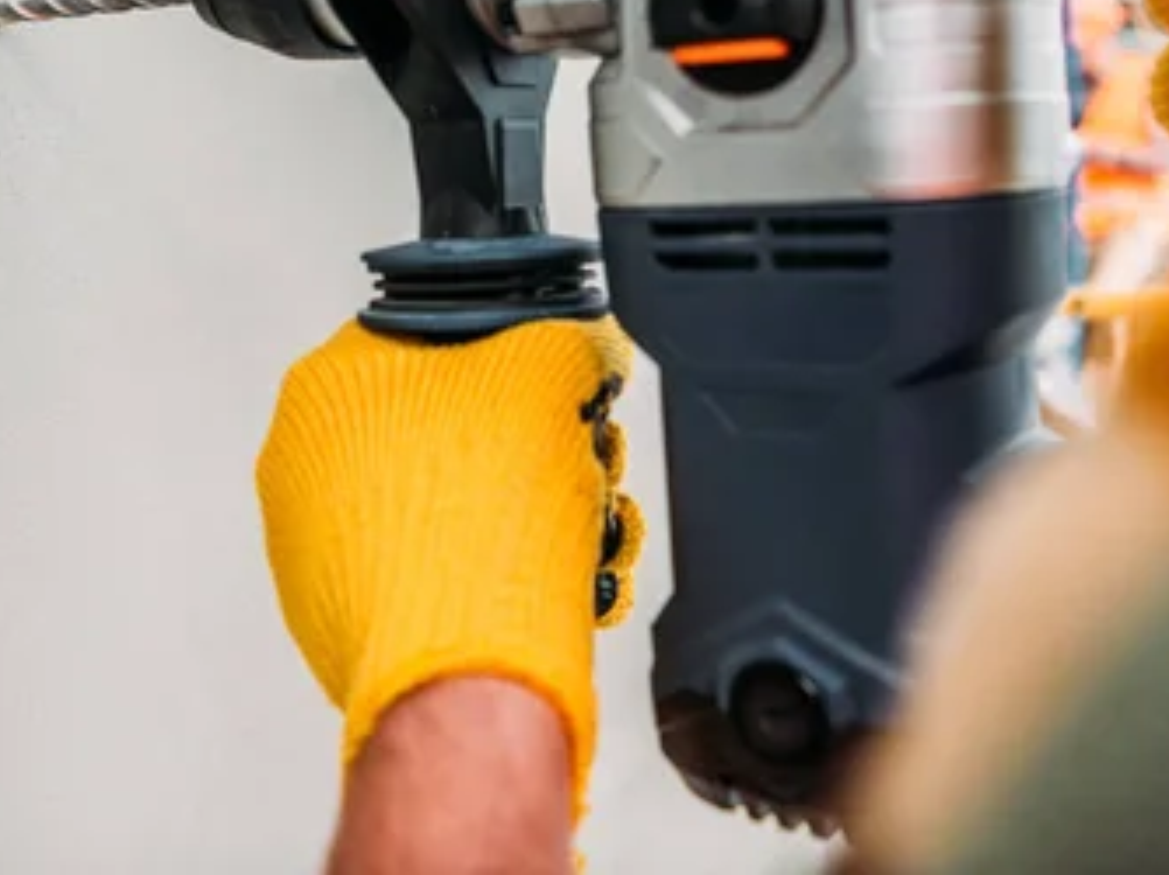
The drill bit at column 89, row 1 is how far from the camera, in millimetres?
About 715 mm
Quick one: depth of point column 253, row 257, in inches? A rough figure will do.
About 34 in
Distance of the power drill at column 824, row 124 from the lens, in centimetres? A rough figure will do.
About 56 cm
